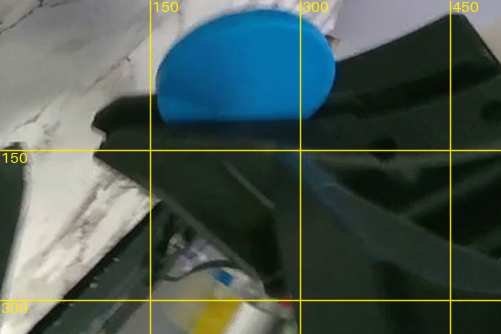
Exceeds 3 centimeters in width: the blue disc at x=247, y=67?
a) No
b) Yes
b)

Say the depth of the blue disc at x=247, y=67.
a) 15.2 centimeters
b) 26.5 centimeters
a)

